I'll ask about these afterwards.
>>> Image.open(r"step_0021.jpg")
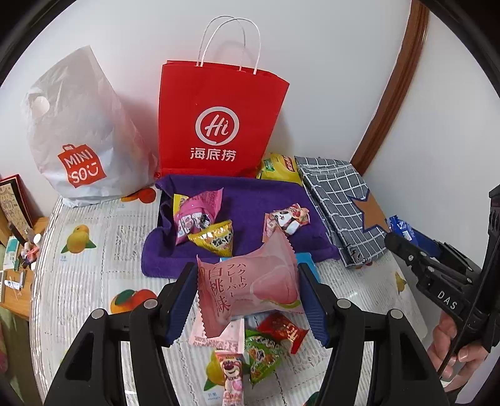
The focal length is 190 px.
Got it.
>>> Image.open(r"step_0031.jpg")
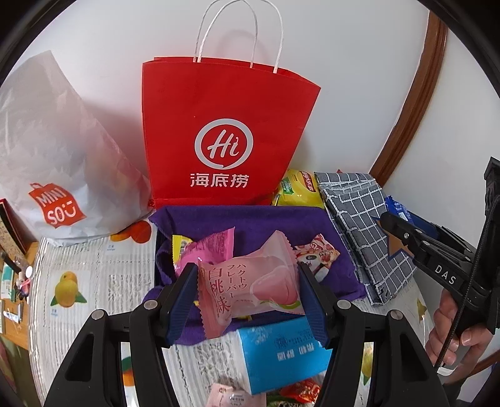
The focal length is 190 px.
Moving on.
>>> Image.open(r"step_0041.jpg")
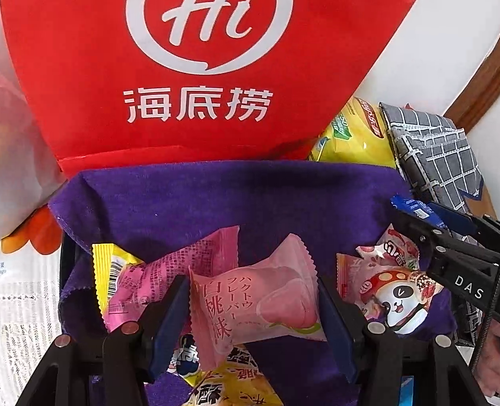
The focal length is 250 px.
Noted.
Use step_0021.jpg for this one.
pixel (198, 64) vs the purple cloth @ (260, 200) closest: pixel (198, 64)
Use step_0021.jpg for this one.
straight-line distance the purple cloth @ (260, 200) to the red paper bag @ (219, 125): 19.5cm
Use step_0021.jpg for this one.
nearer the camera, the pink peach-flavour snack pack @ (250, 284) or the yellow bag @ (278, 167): the pink peach-flavour snack pack
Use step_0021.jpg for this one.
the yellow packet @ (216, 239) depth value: 28.6cm
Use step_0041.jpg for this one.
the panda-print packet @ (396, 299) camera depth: 13.6cm
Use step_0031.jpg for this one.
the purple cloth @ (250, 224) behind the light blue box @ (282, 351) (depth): 18.3cm
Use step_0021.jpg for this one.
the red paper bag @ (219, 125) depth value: 33.3cm
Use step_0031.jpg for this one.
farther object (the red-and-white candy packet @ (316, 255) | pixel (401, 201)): pixel (401, 201)
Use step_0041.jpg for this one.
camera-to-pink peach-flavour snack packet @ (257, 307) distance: 9.8cm
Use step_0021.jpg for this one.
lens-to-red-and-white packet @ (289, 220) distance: 34.5cm
